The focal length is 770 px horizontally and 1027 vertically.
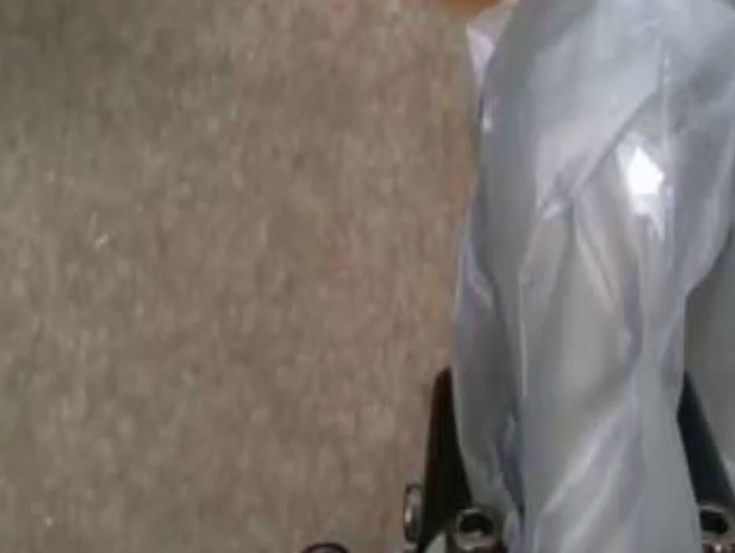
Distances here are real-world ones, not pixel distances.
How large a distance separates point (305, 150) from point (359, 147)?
2.9 cm

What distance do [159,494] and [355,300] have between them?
0.112m

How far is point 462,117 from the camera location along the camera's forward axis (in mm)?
434

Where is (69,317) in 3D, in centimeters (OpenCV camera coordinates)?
(-13.0, 1.4, 35.8)

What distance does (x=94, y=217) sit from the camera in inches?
14.87

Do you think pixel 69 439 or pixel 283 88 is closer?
pixel 69 439

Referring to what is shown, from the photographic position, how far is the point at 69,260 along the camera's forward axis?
1.209 feet

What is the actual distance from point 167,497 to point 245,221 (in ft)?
0.359

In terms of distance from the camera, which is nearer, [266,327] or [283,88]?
[266,327]

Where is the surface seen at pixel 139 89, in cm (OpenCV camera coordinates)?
(-11.3, -7.0, 40.8)

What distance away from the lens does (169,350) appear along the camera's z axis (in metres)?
0.358

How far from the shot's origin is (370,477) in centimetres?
34.8

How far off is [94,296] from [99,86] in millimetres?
89

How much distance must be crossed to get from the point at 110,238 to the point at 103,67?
0.245ft

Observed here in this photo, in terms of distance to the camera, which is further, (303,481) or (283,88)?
(283,88)

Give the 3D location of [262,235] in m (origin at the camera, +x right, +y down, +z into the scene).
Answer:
(-0.050, -0.015, 0.387)

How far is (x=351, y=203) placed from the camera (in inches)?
15.85

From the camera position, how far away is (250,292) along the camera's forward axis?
375mm

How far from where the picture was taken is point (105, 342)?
1.166ft

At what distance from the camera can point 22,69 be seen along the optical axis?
40.2 centimetres

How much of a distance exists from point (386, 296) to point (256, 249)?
0.065m
